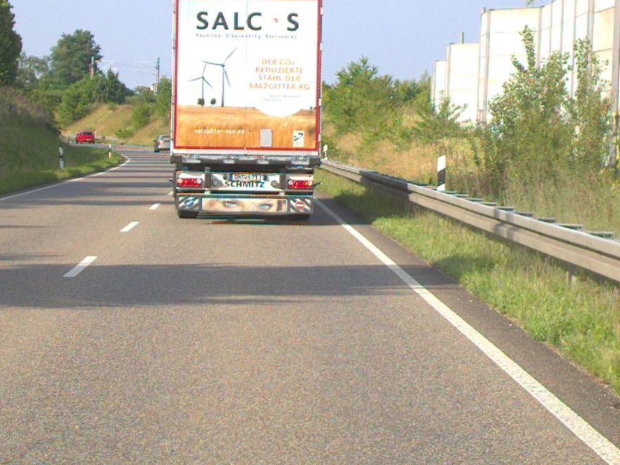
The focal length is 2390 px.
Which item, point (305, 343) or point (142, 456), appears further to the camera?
point (305, 343)

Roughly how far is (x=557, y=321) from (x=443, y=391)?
400 centimetres

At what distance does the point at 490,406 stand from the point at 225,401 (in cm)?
152

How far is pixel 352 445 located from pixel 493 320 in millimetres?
7814

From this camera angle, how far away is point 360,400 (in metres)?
13.9

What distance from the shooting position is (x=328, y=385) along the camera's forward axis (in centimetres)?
1450

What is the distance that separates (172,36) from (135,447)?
28261mm

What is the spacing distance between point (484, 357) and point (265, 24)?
76.9ft

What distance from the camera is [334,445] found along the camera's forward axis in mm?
11826

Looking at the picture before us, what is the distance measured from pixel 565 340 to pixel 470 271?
859 cm

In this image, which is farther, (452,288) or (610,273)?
(452,288)

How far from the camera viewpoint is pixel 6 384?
564 inches

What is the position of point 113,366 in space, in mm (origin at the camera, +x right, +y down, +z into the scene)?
(-1276, 869, 15557)

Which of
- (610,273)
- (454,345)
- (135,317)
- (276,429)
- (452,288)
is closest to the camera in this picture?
(276,429)

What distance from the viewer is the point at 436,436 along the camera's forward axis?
1222 centimetres

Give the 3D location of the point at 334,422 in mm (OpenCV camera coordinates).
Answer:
(132, 1001, 12775)

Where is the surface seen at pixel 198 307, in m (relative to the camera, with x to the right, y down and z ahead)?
(-0.96, 0.65, 20.77)

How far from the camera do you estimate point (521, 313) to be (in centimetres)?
2039

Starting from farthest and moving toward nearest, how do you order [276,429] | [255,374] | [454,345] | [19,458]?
[454,345] > [255,374] > [276,429] > [19,458]

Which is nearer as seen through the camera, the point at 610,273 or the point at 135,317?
the point at 135,317

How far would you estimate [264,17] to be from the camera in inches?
1556

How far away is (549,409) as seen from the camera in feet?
44.1

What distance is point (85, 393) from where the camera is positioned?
1409 cm
